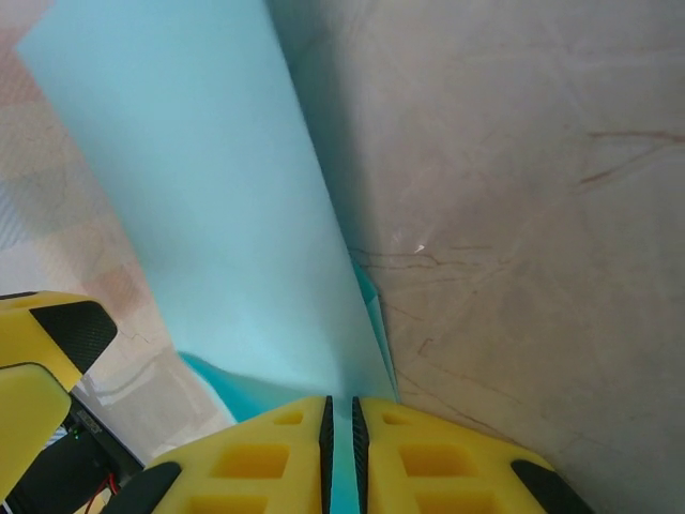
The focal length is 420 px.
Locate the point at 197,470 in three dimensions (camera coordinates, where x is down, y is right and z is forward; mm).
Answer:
(31, -20, 61)

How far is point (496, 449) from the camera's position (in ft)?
0.21

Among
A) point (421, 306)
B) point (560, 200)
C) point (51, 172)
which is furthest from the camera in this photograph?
point (51, 172)

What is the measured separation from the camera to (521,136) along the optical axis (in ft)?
0.16

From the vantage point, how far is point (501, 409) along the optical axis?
68 mm

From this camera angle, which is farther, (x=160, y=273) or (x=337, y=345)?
(x=160, y=273)

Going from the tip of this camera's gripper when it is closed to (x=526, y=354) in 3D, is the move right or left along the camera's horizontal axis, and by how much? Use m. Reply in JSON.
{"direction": "right", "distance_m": 0.026}

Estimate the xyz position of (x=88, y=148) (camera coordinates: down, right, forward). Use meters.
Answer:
(-0.034, -0.078, 0.130)

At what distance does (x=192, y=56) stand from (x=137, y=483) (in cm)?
7.2

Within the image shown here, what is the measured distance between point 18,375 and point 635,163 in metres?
0.12

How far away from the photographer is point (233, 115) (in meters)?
0.08

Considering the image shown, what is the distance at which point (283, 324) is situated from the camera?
3.90 inches

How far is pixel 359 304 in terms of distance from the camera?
0.256 ft

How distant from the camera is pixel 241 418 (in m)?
0.14

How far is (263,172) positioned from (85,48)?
66 millimetres

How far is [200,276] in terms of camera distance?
0.385 feet

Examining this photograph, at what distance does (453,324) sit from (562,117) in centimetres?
3.4

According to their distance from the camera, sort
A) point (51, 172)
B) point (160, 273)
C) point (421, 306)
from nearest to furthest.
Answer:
point (421, 306) < point (160, 273) < point (51, 172)

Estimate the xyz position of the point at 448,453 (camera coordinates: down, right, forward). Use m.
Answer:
(0.032, 0.018, 0.069)

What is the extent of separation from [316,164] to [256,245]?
29 millimetres

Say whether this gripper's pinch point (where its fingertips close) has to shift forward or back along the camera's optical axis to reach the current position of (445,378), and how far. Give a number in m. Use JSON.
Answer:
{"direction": "back", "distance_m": 0.020}

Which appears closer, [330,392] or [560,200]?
[560,200]

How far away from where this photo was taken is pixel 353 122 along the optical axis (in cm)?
6.3

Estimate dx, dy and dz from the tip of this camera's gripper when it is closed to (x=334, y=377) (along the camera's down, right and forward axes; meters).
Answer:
(-0.008, -0.002, 0.002)

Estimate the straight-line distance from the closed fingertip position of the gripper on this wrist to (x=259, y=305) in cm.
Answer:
3.3

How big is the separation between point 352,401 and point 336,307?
0.02 m

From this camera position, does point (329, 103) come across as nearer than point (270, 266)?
Yes
